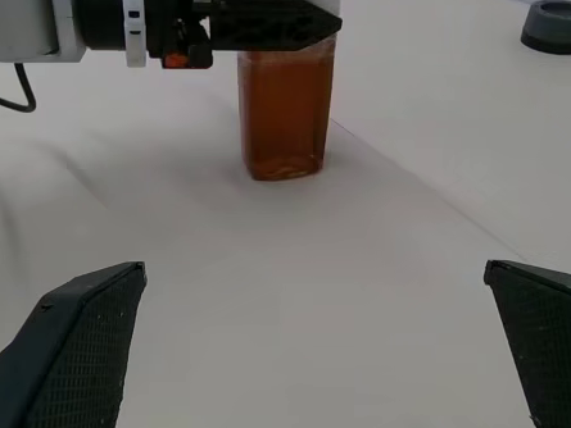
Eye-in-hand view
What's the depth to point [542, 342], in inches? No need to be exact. approximately 3 inches
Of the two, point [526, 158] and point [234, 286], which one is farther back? point [526, 158]
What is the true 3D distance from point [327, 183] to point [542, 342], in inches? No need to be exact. approximately 10 inches
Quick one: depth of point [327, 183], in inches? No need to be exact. approximately 13 inches
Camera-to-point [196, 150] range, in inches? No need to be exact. approximately 14 inches
